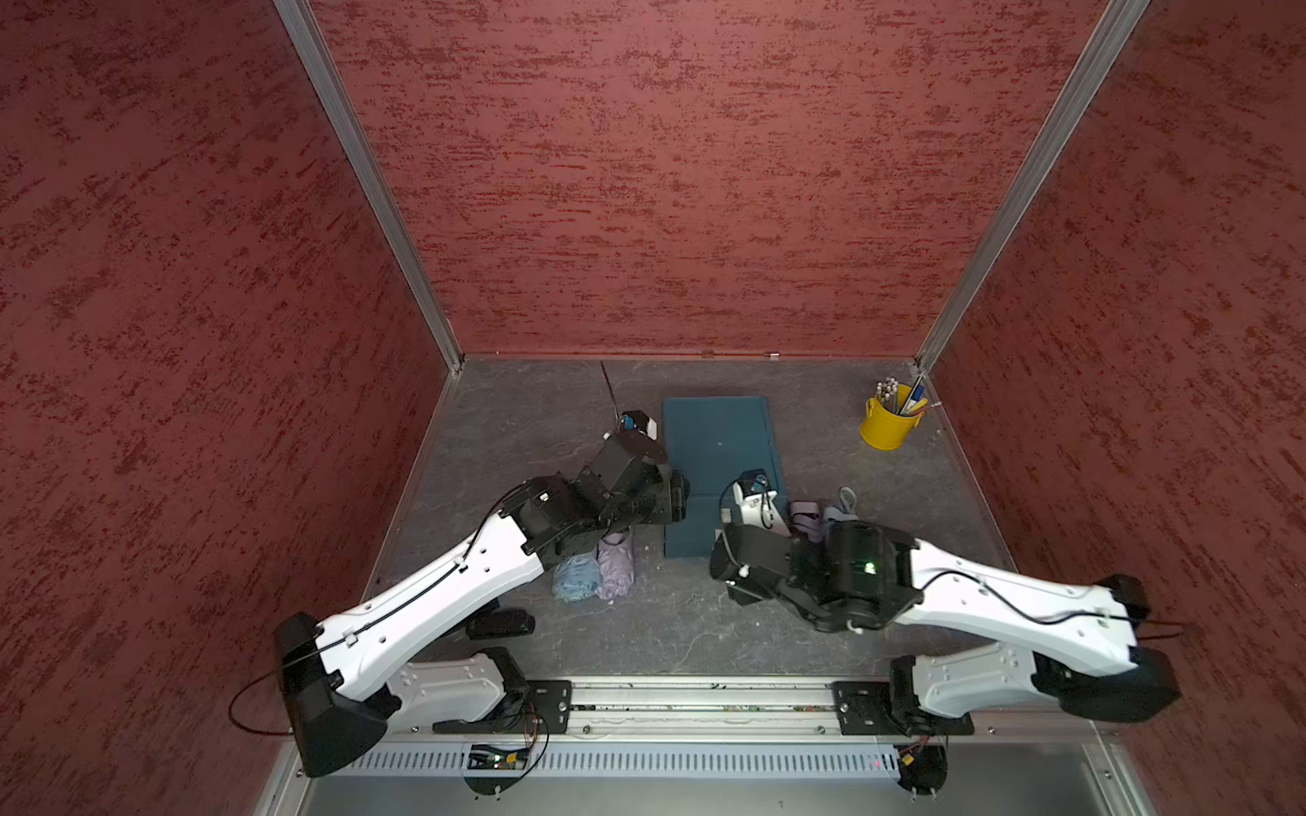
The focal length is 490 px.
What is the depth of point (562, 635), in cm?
82.6
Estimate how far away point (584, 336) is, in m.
1.227
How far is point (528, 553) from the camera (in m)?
0.457
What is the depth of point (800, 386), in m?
1.185
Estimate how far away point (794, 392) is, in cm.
116.9
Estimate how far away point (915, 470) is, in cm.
104.0
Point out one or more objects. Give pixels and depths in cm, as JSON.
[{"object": "yellow pen cup", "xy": [883, 430], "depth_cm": 103.2}, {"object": "pens in cup", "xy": [905, 400], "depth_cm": 102.8}]
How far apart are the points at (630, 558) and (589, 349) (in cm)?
58.6
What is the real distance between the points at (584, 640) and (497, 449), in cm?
45.1
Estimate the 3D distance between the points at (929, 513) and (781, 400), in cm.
38.1
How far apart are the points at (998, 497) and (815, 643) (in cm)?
51.5
